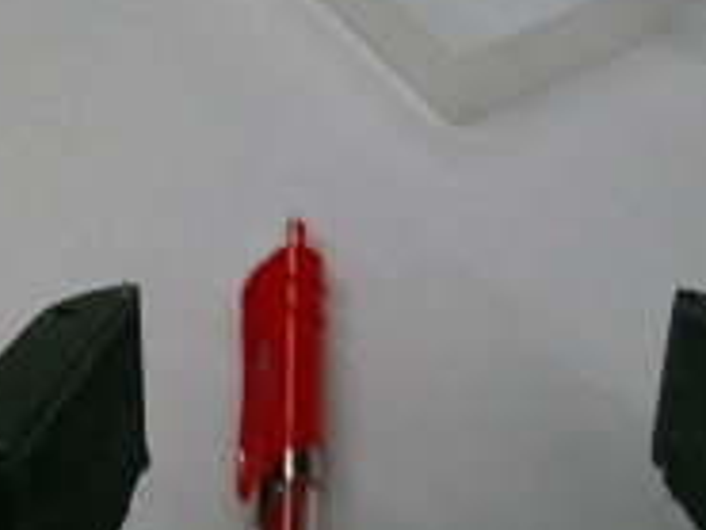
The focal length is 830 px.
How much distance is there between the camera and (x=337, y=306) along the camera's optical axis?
16.6 cm

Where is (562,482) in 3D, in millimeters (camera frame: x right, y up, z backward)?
(35, -37, -141)

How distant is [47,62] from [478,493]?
0.161 m

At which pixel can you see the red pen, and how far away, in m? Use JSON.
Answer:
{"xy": [280, 394], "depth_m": 0.141}

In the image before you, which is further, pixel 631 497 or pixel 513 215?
pixel 513 215

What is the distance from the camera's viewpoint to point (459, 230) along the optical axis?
17.7 cm

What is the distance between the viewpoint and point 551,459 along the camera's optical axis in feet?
0.471

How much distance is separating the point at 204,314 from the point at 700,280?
0.323ft

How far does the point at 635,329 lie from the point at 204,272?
8.6 cm

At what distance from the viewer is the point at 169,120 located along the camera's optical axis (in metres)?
0.204

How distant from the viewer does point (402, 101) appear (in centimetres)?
20.3

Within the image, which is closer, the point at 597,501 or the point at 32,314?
the point at 597,501

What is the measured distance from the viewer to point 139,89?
0.693ft

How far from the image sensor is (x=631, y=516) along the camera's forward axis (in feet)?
0.448

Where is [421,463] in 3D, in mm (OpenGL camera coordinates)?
(12, -34, -144)

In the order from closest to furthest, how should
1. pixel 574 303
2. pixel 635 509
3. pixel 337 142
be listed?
pixel 635 509 < pixel 574 303 < pixel 337 142

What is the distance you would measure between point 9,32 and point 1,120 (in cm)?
3.8

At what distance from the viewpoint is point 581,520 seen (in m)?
0.137
